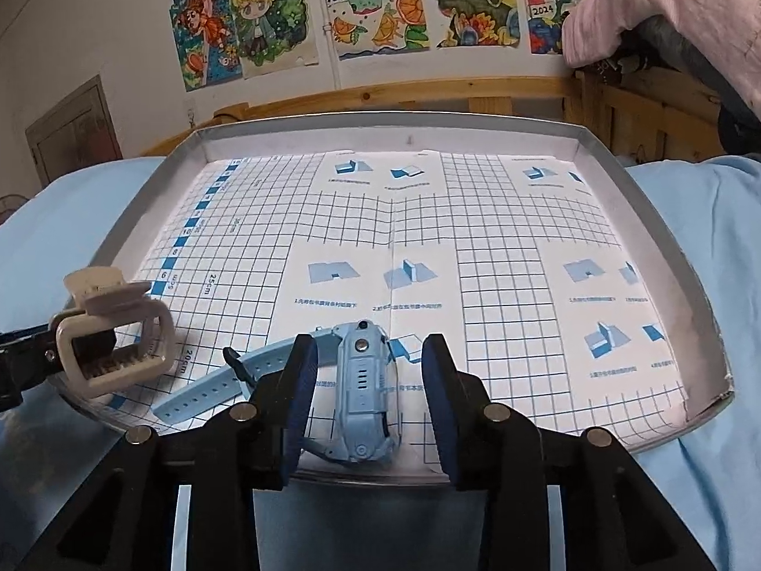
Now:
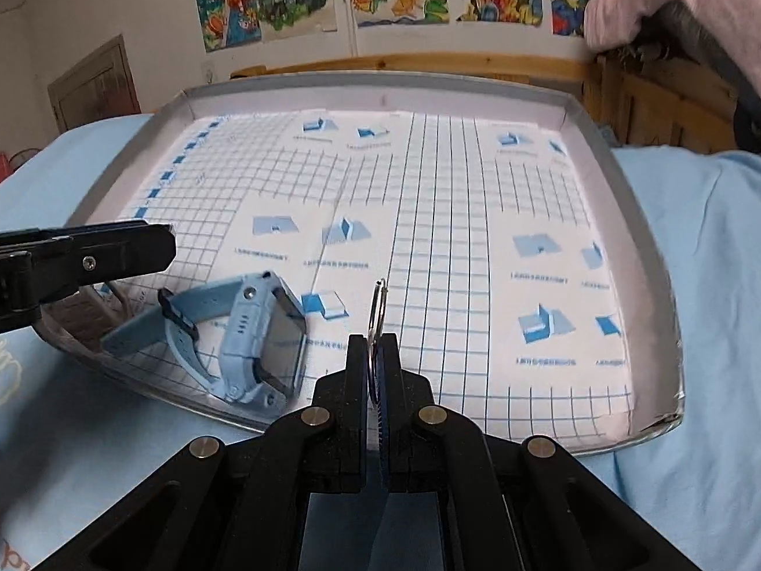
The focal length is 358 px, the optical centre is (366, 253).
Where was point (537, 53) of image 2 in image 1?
[518, 73]
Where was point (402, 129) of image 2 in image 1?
[435, 168]
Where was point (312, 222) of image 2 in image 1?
[372, 266]
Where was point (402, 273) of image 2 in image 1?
[475, 309]
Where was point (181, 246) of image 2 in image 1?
[227, 299]
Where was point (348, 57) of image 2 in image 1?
[332, 91]
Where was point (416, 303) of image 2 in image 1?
[495, 336]
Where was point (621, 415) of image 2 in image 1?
[679, 406]
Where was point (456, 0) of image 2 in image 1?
[435, 26]
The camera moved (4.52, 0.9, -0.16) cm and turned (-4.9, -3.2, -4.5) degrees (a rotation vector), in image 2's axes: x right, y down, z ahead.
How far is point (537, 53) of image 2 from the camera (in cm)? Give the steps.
Same point in image 1: (518, 73)
Lens distortion: too large to triangulate
Depth by eye ≈ 75.9 cm
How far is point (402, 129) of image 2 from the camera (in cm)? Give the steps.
Same point in image 1: (435, 168)
Lens distortion: small
Corrected for the turn = (435, 168) rotated by (4.9, 3.2, 4.5) degrees = (466, 140)
Shift in x = 466 - 402 = 64 px
Pixels from centre = 466 - 366 = 100 px
Depth = (focal length × move right - pixels from centre × move ahead) / shift = (358 × 4.52 - 100 × (-0.16)) / 64 = (1618.16 - (-16)) / 64 = 1634.16 / 64 = 25.5 cm
